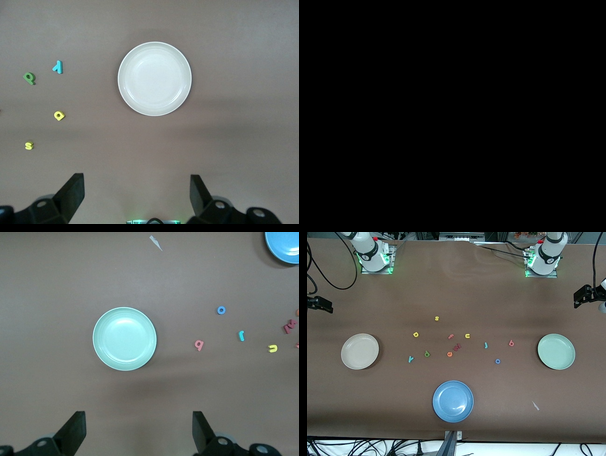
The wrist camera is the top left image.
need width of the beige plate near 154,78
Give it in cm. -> My estimate is 20.0 cm.
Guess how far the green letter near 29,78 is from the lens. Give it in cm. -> 50.9 cm or so.
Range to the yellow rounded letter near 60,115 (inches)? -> It's about 21.2 in away.
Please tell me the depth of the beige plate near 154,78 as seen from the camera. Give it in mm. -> That's 505 mm.
